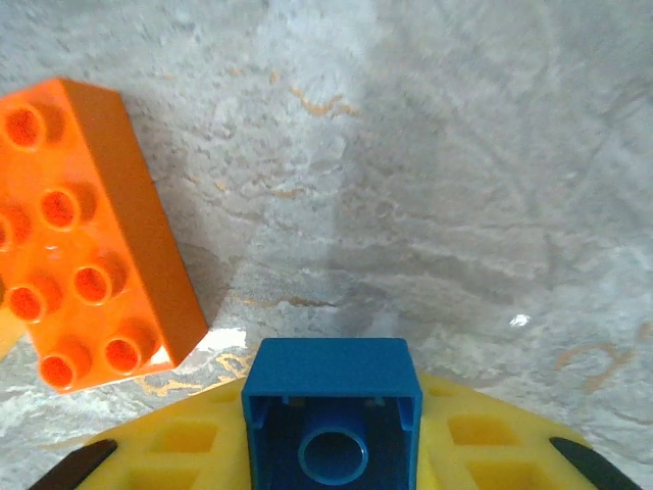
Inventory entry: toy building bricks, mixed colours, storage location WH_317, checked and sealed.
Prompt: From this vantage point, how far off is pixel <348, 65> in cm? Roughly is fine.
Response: Roughly 9 centimetres from the viewpoint.

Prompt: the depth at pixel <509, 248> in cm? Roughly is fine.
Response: I'd estimate 9 centimetres.

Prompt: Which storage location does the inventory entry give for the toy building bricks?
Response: The storage location given is WH_317.

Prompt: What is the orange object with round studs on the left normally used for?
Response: Building things in play

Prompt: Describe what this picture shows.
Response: Yellow gripper fingers hold a blue toy brick over a mottled grey surface, with an orange studded brick lying at the left.

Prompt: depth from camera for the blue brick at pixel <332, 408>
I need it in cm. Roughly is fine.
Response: It's about 8 centimetres away.

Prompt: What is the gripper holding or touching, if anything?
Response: The gripper is holding a blue toy brick between its yellow fingers.

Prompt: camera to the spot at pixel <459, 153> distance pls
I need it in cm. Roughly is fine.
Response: That's 9 centimetres.

